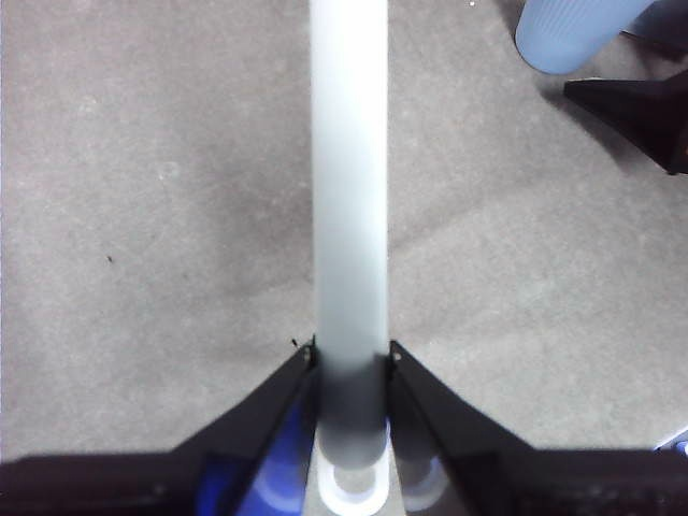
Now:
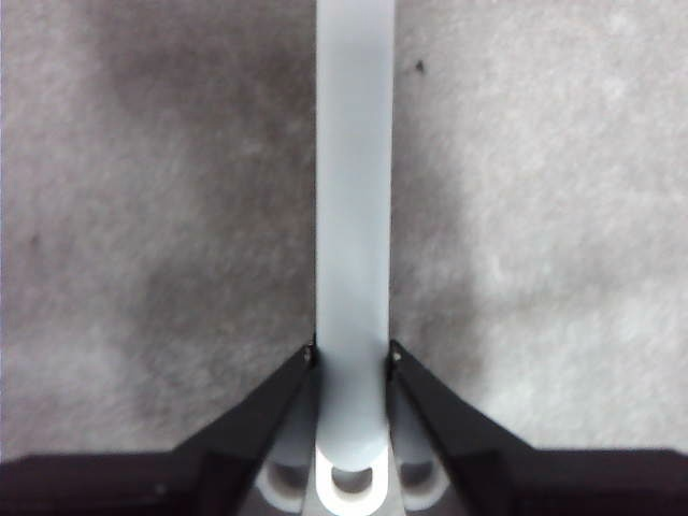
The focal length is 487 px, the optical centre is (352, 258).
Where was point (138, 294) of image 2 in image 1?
[231, 286]
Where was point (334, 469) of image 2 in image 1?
moved
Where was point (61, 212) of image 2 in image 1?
[192, 263]
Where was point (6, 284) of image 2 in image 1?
[178, 296]
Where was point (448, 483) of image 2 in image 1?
on the gripper
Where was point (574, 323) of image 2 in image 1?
[424, 247]
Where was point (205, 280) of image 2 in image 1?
[256, 273]
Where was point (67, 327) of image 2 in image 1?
[206, 306]
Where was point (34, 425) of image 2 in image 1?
[204, 348]
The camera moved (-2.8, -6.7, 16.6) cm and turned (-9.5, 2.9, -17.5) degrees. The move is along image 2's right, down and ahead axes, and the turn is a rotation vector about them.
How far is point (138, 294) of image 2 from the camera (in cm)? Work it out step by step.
Match in image 1: (231, 286)
Lens distortion: small
With the camera's turn undone = (231, 286) rotated by (9.5, -2.9, 17.5) degrees = (213, 163)
Disparity in y = 163 - 294 = -131 px
Pixels from centre = 163 - 258 = -95 px
Depth = (focal length × move down - pixels from centre × move ahead) / disparity = (487 × (-6.7) - (-95) × 16.6) / (-131) = (-3262.9 - (-1577)) / (-131) = -1685.9 / (-131) = 12.9 cm
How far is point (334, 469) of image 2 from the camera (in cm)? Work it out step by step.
Match in image 1: it moved, so can't triangulate
Depth ≈ 12.7 cm
